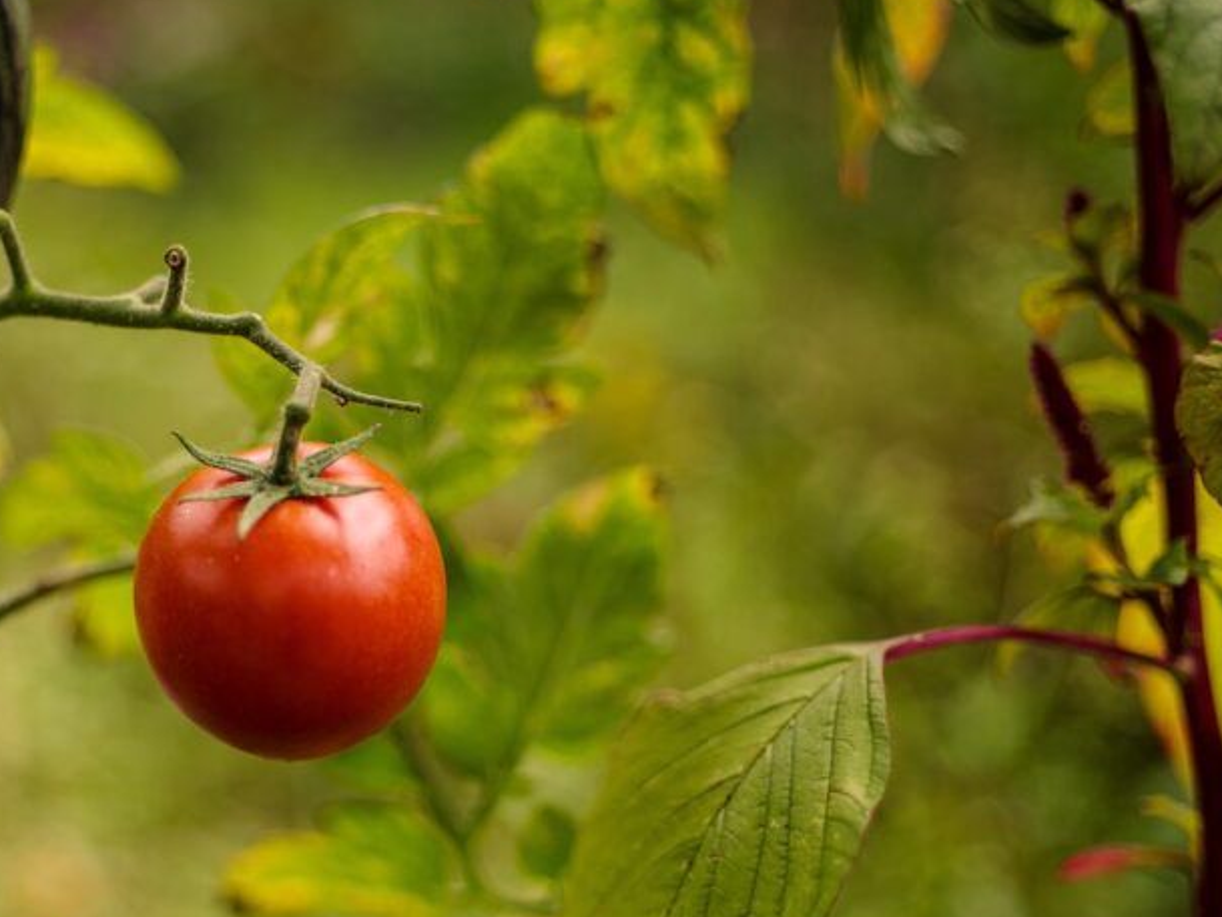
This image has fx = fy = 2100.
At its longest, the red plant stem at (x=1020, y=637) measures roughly 5.8 cm.
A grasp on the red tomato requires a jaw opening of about 5.6 cm.
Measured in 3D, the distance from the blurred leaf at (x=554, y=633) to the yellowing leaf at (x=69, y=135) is 20.6 cm.
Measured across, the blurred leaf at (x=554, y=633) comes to 5.2 cm.
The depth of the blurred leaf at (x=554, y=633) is 52.0 cm.
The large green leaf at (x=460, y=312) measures 6.5 cm across.
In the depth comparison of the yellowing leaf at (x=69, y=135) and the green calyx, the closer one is the green calyx.
